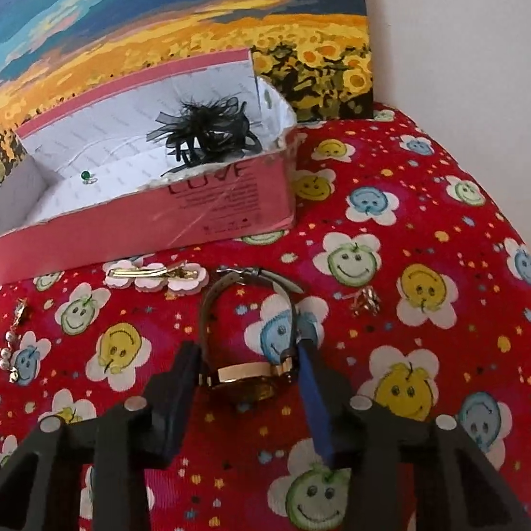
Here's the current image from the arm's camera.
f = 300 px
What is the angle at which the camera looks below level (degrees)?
49
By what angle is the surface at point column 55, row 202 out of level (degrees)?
1
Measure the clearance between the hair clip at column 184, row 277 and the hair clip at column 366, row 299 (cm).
7.0
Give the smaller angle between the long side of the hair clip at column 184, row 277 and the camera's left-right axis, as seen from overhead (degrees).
7
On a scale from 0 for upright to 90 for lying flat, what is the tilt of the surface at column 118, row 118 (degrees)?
5
